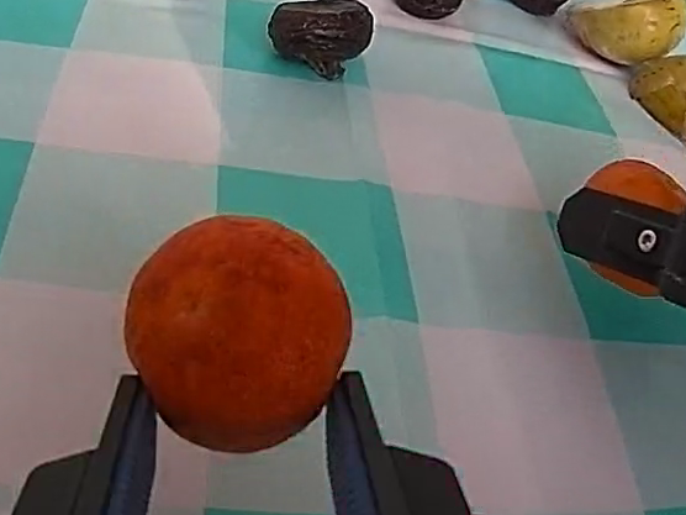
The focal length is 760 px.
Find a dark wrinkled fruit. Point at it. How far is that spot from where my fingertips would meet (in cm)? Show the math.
Where the fingertips would meet: pixel (244, 409), depth ≈ 13.1 cm
Dark wrinkled fruit: pixel (326, 32), depth ≈ 26.6 cm
Ahead = object depth − fingertip depth = 26.6 − 13.1 = 13.5 cm
Right of the fingertips ≈ 2.9 cm
Down from the fingertips ≈ -9.8 cm
Distance = √(ahead² + right² + down²) = √(13.5² + 2.9² + (-9.8)²) = 16.9 cm
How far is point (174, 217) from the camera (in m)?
0.217
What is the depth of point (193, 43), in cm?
28.9
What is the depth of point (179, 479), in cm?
15.8
